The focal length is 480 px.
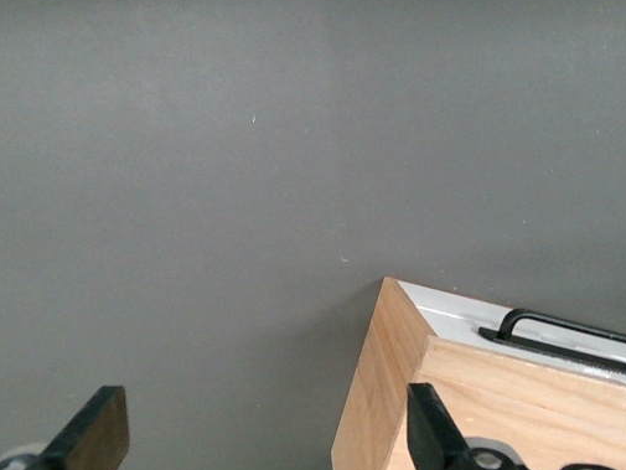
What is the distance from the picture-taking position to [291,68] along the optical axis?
1.854ft

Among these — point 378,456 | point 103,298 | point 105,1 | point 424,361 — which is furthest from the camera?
point 103,298

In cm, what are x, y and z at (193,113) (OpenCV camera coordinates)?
(-14.2, -14.5, 56.8)

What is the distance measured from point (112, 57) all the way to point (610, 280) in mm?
676

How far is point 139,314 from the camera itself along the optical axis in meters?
0.606

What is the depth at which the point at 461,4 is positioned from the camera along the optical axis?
0.562 meters

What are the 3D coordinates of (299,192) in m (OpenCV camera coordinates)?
(-0.017, -0.052, 0.589)

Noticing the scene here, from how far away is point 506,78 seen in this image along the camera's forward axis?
57.8cm

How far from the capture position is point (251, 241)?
1.957 feet

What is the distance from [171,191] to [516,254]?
1.436 feet

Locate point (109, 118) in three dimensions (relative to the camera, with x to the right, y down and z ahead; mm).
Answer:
(-243, -139, 565)

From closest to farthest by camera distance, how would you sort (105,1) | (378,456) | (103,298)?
(378,456) → (105,1) → (103,298)

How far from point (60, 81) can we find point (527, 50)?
555 mm

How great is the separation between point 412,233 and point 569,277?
0.212 m

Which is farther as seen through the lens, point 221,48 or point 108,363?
point 108,363

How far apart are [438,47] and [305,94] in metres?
0.166

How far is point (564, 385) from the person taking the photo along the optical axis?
1.360 feet

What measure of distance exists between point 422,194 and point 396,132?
82 millimetres

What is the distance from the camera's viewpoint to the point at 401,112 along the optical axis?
1.900 feet

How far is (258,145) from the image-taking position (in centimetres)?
57.8

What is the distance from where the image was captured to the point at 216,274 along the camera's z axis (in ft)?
1.973

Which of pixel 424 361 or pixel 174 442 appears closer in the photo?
pixel 424 361
